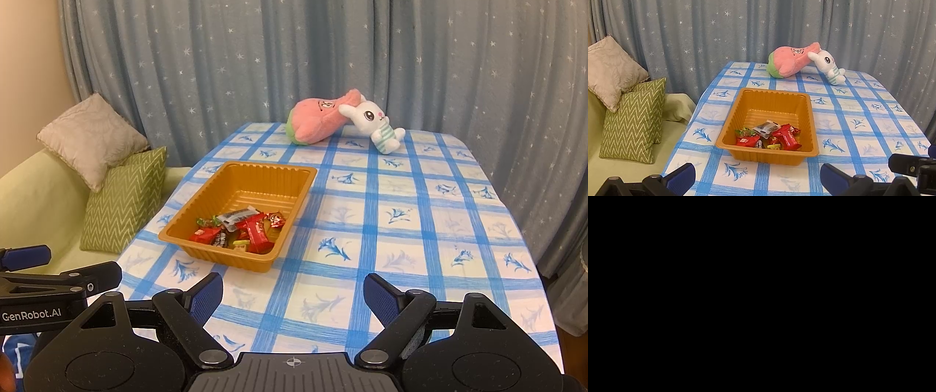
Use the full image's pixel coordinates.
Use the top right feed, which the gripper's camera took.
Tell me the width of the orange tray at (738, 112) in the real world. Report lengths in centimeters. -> My estimate is 21.3 cm.
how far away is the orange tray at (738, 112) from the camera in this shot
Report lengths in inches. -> Approximately 20.0 in.
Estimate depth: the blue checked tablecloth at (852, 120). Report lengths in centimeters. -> Somewhere near 56.8 cm.
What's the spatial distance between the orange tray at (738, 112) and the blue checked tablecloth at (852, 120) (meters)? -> Roughly 0.368 m.
